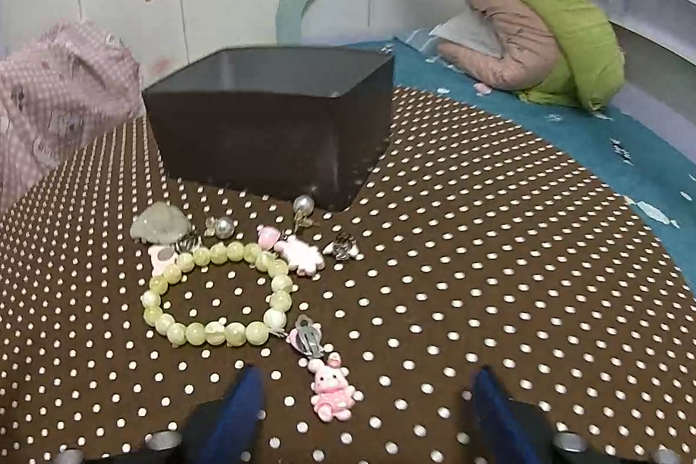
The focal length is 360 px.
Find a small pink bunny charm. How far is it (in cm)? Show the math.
Position in the image: (332, 401)
Edges: (311, 399), (346, 380)
Size in pixels = √((346 − 311)² + (399 − 380)²) = 40 px
True size ≈ 1.5 cm
Depth = focal length × true size ÷ size in pixels = 360 × 1.5 ÷ 40 = 13.5 cm
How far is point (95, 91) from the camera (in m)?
0.720
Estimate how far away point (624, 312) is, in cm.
15.6
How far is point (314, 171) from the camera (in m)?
0.184
